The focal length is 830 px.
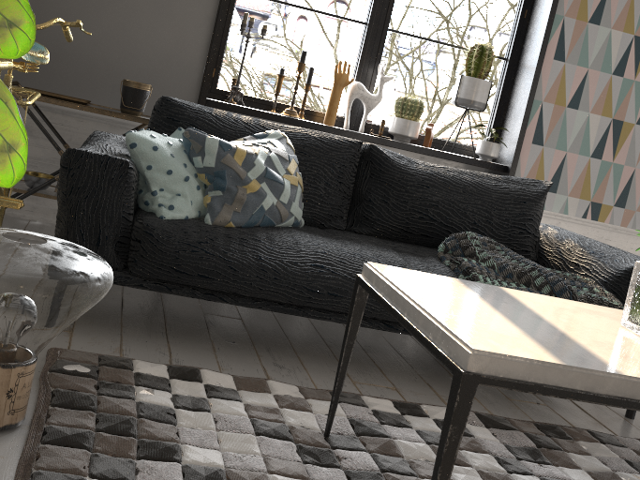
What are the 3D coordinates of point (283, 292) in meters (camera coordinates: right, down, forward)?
(-0.12, 0.17, 2.76)

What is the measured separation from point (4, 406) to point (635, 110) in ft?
13.3

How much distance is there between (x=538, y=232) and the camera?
3.65 m

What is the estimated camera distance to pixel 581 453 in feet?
8.83

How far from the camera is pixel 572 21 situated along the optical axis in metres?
4.63

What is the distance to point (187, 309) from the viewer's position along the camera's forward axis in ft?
10.6

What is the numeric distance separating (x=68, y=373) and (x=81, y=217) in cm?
56

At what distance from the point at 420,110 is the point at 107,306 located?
7.49 ft

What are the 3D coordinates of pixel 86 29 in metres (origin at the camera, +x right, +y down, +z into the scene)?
(-1.17, -1.06, 4.06)

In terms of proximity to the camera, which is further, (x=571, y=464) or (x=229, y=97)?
(x=229, y=97)

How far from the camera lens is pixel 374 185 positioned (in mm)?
3436

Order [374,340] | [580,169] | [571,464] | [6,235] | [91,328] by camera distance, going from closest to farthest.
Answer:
[6,235], [571,464], [91,328], [374,340], [580,169]

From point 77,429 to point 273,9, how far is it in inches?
1342

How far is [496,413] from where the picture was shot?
9.56 ft

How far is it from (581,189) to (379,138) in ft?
4.13

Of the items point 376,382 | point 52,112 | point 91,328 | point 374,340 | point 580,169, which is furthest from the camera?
point 580,169

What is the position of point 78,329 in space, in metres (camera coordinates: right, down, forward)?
(-0.79, 0.29, 2.71)

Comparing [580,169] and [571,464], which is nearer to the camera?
[571,464]

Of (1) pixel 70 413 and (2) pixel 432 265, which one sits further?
(2) pixel 432 265

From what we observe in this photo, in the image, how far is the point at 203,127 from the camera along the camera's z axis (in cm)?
319

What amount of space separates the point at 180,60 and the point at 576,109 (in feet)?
7.41

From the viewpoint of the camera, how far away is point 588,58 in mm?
4700

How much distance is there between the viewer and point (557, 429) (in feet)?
9.33
